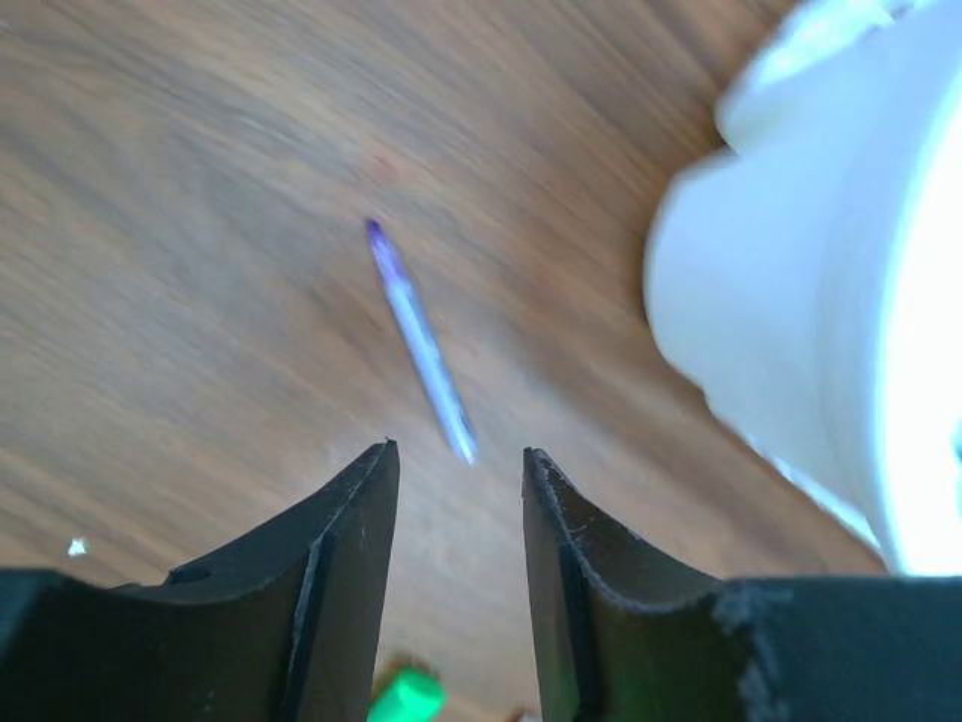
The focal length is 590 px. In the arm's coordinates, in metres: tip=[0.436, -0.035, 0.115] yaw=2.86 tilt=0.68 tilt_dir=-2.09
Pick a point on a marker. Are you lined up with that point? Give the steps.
Marker: pixel (399, 289)
Spot straight below the gripper: (425, 385)
Error right in the image: about -0.010 m
Error up in the image: about 0.039 m
Image right, in the arm's axes = (cos(yaw), sin(yaw)) = (cos(2.86), sin(2.86)) = (-0.961, 0.278)
Image up, in the arm's axes = (-sin(yaw), cos(yaw)) = (-0.278, -0.961)
Move = error right * image right + error up * image up = -0.010 * (-0.961, 0.278) + 0.039 * (-0.278, -0.961) = (-0.001, -0.040) m
New position = tip + move = (0.436, -0.035) + (-0.001, -0.040) = (0.435, -0.075) m
Length of the move = sqrt((-0.001)^2 + (-0.040)^2) = 0.040 m
Lined up (within 0.02 m)? 0.040 >= 0.02, so no
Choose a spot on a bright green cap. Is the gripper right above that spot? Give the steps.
Bright green cap: pixel (412, 698)
Spot straight below the gripper: (425, 385)
Error right in the image: about -0.009 m
Error up in the image: about -0.141 m
Image right, in the arm's axes = (cos(yaw), sin(yaw)) = (cos(2.86), sin(2.86)) = (-0.961, 0.278)
Image up, in the arm's axes = (-sin(yaw), cos(yaw)) = (-0.278, -0.961)
Move = error right * image right + error up * image up = -0.009 * (-0.961, 0.278) + (-0.141) * (-0.278, -0.961) = (0.048, 0.133) m
New position = tip + move = (0.436, -0.035) + (0.048, 0.133) = (0.484, 0.098) m
Length of the move = sqrt(0.048^2 + 0.133^2) = 0.141 m
Lined up (within 0.02 m)? 0.141 >= 0.02, so no
